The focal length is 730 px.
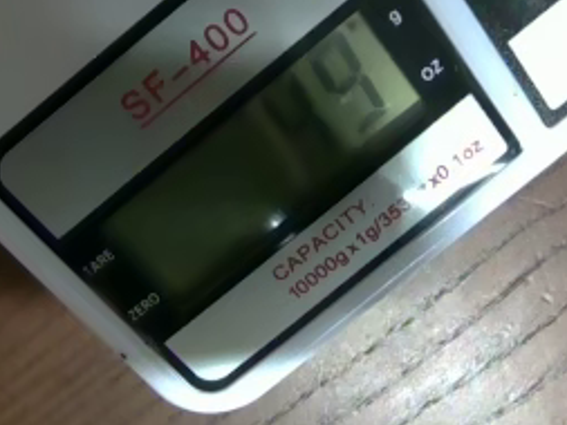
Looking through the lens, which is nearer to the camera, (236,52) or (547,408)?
(236,52)

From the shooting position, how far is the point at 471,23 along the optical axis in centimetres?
11.4

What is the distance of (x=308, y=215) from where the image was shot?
0.118m

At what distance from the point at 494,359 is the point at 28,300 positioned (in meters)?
0.091

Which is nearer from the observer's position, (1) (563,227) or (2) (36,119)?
(2) (36,119)

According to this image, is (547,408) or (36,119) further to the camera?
(547,408)

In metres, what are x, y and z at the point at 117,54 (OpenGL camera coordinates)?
(-0.024, 0.023, -0.103)

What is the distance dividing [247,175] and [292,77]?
0.017 metres

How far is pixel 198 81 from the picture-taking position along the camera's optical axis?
0.107 meters

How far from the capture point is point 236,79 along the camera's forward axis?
10.8 cm

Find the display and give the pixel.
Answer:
(263,164)

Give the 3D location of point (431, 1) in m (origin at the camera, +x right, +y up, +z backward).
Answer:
(0.022, 0.032, -0.111)

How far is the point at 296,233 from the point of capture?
0.119 meters

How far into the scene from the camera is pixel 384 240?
12.2 cm

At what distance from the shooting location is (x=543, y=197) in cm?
14.2

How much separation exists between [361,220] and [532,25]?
0.135 feet

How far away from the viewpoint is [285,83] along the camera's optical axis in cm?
11.0
